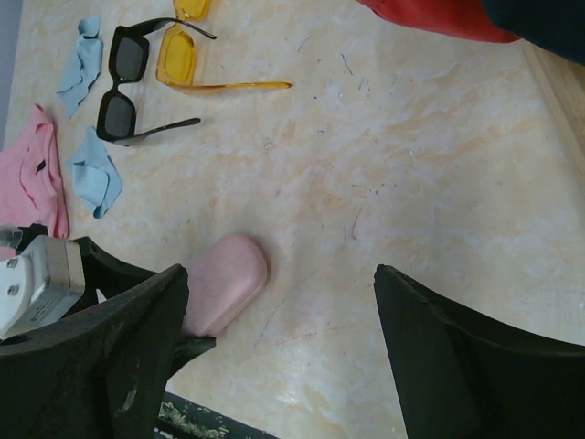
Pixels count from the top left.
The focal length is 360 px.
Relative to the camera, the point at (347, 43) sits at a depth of 31 centimeters.
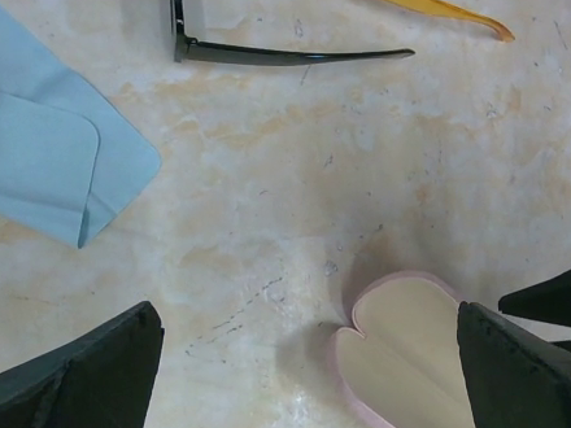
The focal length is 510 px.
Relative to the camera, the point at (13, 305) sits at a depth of 24 centimeters.
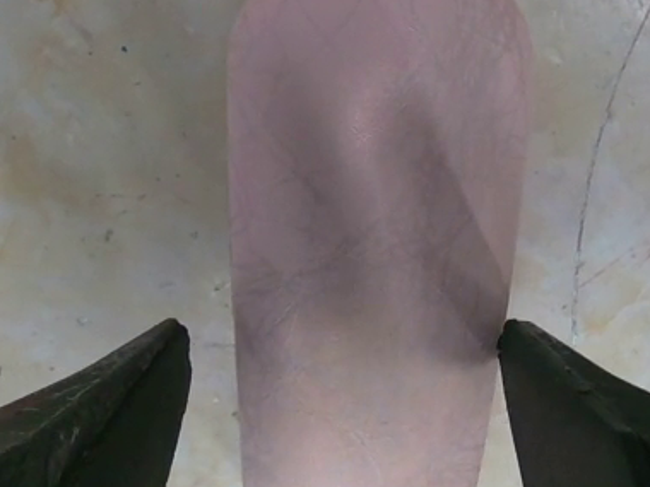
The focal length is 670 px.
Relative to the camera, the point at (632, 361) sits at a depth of 18 centimeters.
